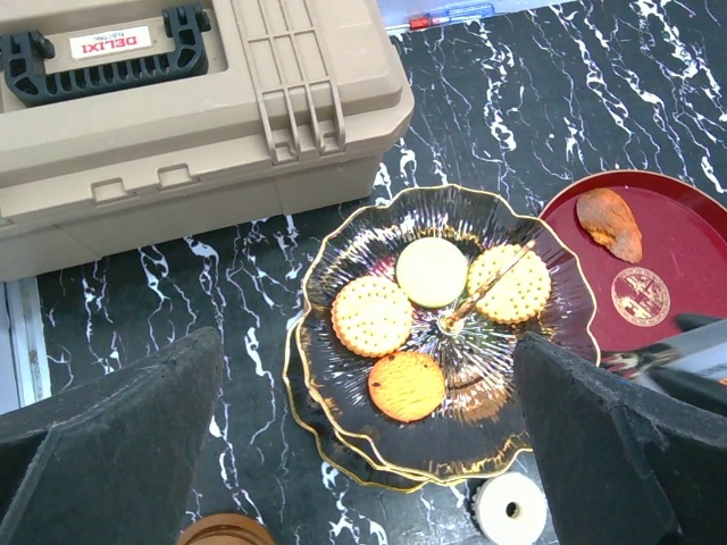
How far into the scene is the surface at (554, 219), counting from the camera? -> Around 22.9 in
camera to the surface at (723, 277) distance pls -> Around 22.6 in
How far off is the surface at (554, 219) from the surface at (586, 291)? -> Around 12.6 in
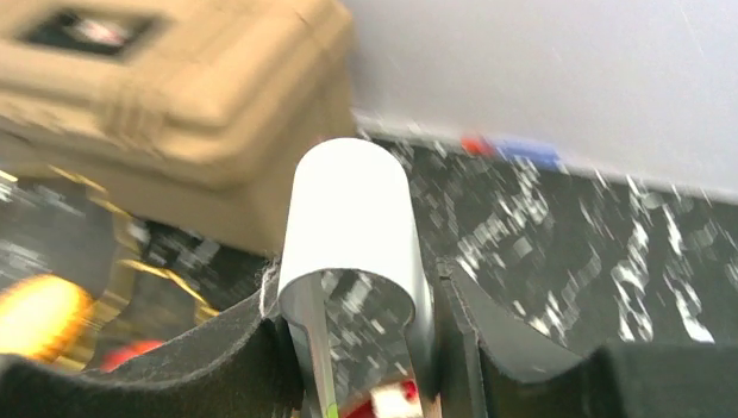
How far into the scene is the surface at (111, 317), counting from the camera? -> Around 10.8 in
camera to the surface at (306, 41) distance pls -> Around 19.2 in
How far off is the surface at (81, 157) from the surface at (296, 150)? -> Around 8.9 in
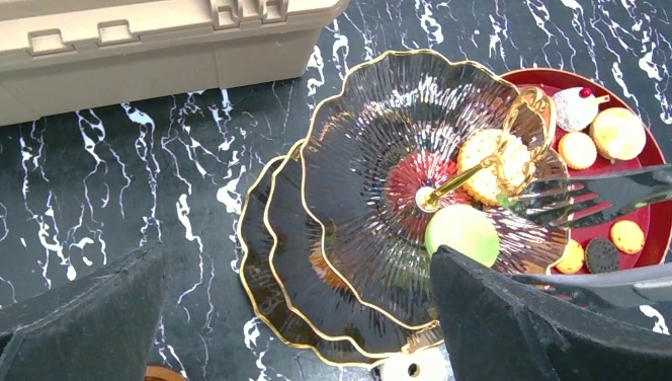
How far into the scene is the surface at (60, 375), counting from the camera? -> Around 3.1 in
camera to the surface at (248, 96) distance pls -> Around 20.5 in
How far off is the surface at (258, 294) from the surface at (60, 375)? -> Around 15.0 in
